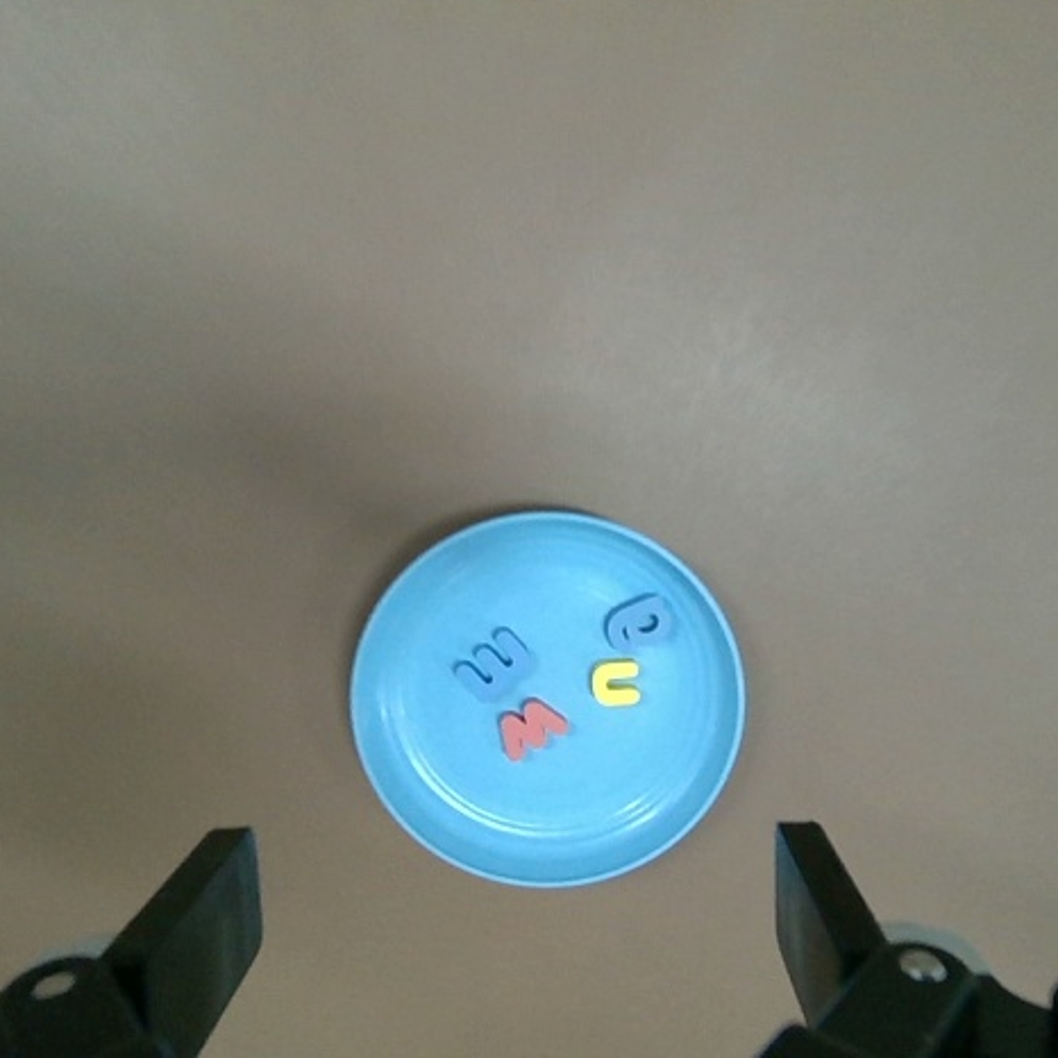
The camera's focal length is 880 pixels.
What distance is there between the red letter near (523, 729) and the blue plate near (550, 673)? Answer in a sentence.
The blue plate near (550, 673) lies at a distance from the red letter near (523, 729) of about 3.3 cm.

Width across the blue plate, please. Answer in a sentence.
The real width of the blue plate is roughly 19.5 cm.

Estimate the camera's range to the blue plate. Answer in a sentence.
Relative to the camera, the blue plate sits at a depth of 45.2 cm.

